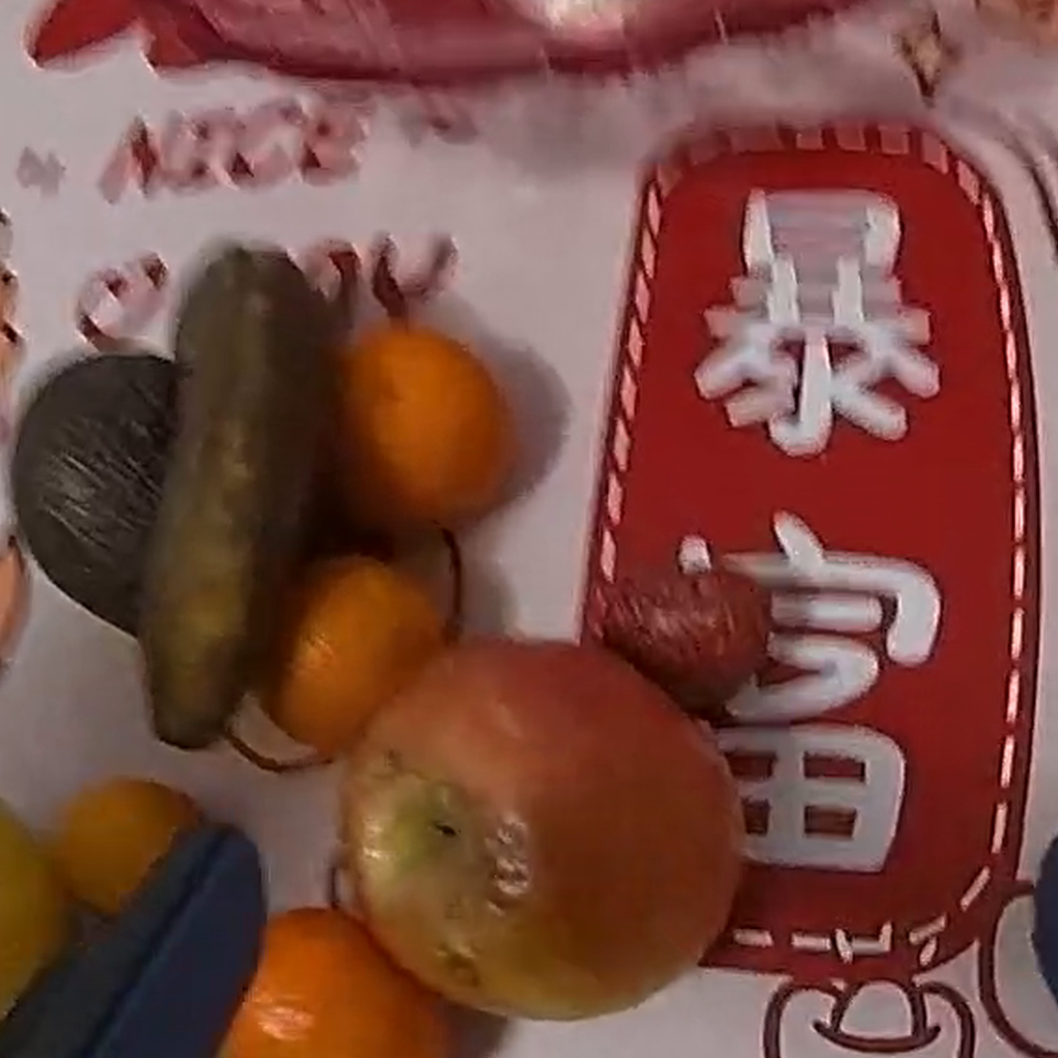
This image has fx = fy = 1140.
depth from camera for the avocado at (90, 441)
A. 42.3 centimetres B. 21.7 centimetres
B
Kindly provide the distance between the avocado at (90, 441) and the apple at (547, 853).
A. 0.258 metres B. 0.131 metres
B
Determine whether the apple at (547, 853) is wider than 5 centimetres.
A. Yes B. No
A
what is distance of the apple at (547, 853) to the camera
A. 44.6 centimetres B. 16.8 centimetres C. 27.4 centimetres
B
